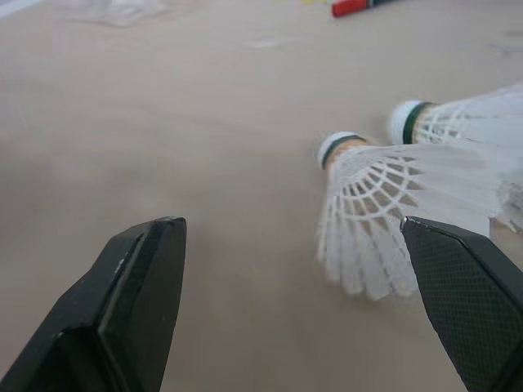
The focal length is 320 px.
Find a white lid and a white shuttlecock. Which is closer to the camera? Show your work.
White lid: pixel (398, 118), depth ≈ 18.1 cm
White shuttlecock: pixel (358, 200), depth ≈ 15.5 cm
Comparison: 15.5 < 18.1
Closer to the camera: white shuttlecock
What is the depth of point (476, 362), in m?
0.067
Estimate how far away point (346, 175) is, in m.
0.161
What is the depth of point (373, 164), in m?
0.159
